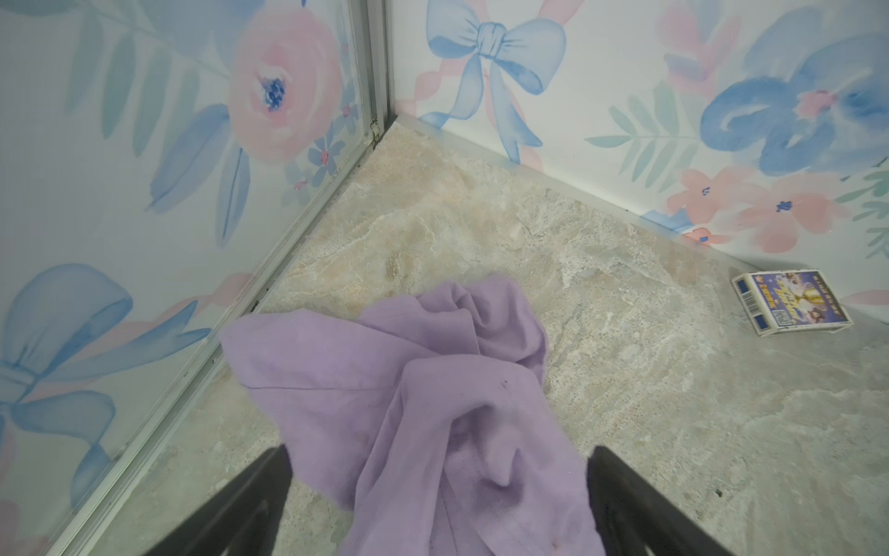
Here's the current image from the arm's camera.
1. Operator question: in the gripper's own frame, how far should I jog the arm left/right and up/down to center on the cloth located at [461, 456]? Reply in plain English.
Shift 1.6 cm right and 8.5 cm down.
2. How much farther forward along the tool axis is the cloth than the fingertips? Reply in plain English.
6.5 cm or so.
